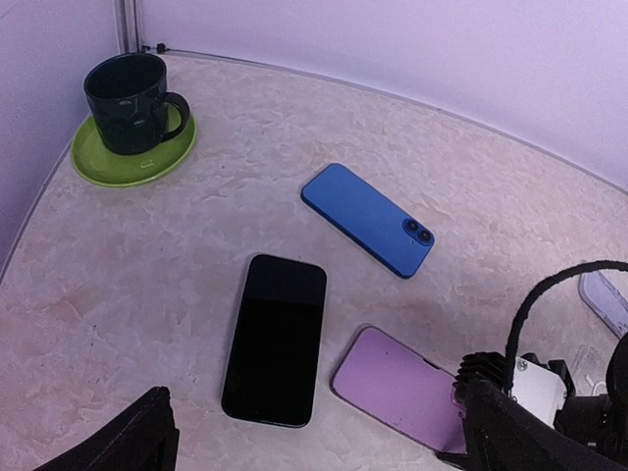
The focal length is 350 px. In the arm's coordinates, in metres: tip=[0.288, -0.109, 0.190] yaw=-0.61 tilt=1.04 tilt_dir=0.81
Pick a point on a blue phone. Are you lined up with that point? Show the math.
Blue phone: pixel (337, 193)
Where the gripper would land if lowered straight down: (264, 422)
Gap right in the picture ≈ 0.066 m
Gap up in the picture ≈ 0.228 m
Picture right, in the arm's axes = (cos(yaw), sin(yaw)) = (cos(-0.61), sin(-0.61)) = (0.820, -0.573)
Picture up, in the arm's axes = (-sin(yaw), cos(yaw)) = (0.573, 0.820)
Move = gap right * picture right + gap up * picture up = 0.066 * (0.820, -0.573) + 0.228 * (0.573, 0.820) = (0.185, 0.149) m
Target = tip + move = (0.288, -0.109) + (0.185, 0.149) = (0.473, 0.040) m
Length of the move = sqrt(0.185^2 + 0.149^2) = 0.238 m
Lined up (within 0.02 m)? 0.238 >= 0.02, so no
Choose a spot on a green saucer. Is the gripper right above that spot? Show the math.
Green saucer: pixel (108, 169)
Where the gripper would land if lowered straight down: (264, 422)
Gap right in the picture ≈ -0.187 m
Gap up in the picture ≈ 0.232 m
Picture right, in the arm's axes = (cos(yaw), sin(yaw)) = (cos(-0.61), sin(-0.61)) = (0.820, -0.573)
Picture up, in the arm's axes = (-sin(yaw), cos(yaw)) = (0.573, 0.820)
Move = gap right * picture right + gap up * picture up = -0.187 * (0.820, -0.573) + 0.232 * (0.573, 0.820) = (-0.020, 0.297) m
Target = tip + move = (0.288, -0.109) + (-0.020, 0.297) = (0.268, 0.188) m
Length of the move = sqrt((-0.020)^2 + 0.297^2) = 0.298 m
Lined up (within 0.02 m)? 0.298 >= 0.02, so no
